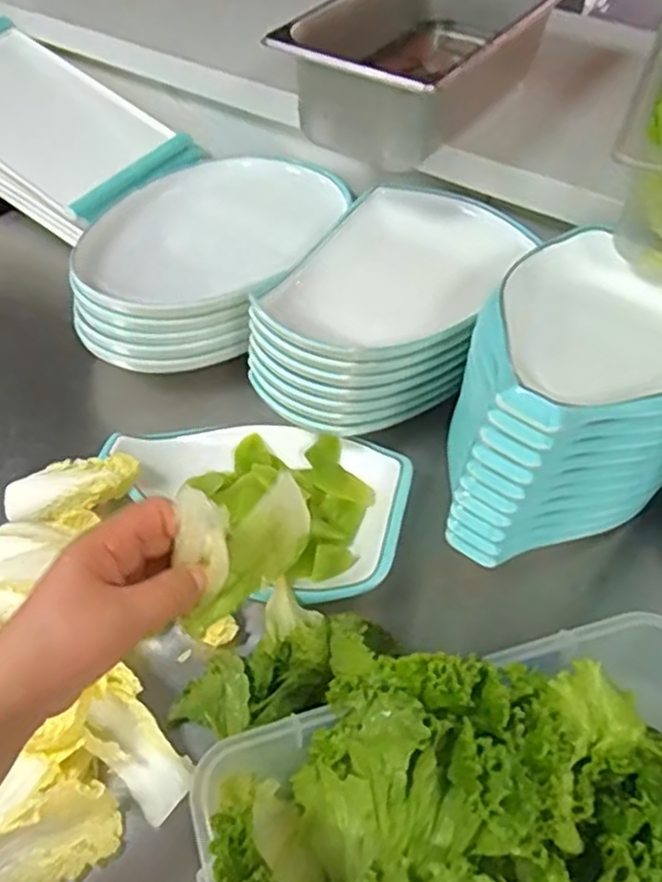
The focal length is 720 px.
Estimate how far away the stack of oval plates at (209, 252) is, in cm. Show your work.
Edges: (80, 237), (325, 235)
Actual size ≈ 26.2 cm
Apparent size = sqrt((325 - 80)^2 + (237 - 235)^2) = 245 px
Distance = focal length * actual size / apparent size = 720 * 26.2 / 245 = 77.0 cm
